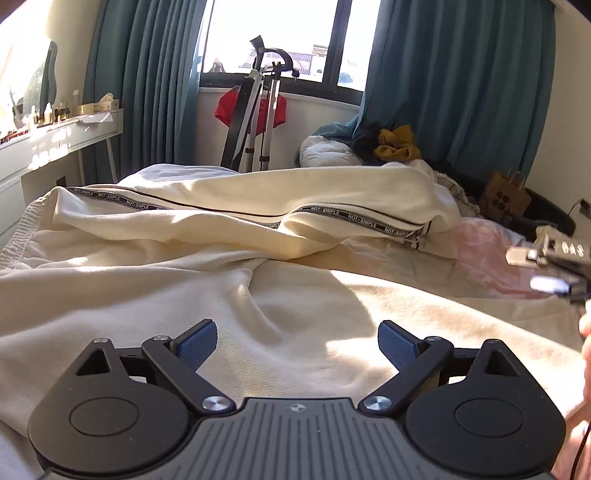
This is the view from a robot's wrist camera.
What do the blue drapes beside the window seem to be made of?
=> Woven fabric
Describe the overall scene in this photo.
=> A bedroom is seen from above a bed covered with a rumpled cream blanket, with dark gripper jaws in the foreground. Behind the bed is a bright window with blue curtains, a folded metal-framed object and a pile of clothes or bedding. A white table with small bottles and a mirror stands on the left.
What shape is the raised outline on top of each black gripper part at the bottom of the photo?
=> Round, like an oval
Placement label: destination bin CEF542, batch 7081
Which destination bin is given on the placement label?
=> CEF542
From where this photo was taken, how far away is the spot at pixel [319, 391]?
=> 22.4cm.
The spot at pixel [208, 403] vs the bed near [487, 250]: is the first one nearer the camera?
=> Yes.
The spot at pixel [143, 246] or the spot at pixel [297, 128]: which one is nearer the camera?
=> The spot at pixel [143, 246].
Which of the spot at pixel [530, 186] and the spot at pixel [385, 277] is at the greater distance from the camera?
=> The spot at pixel [530, 186].
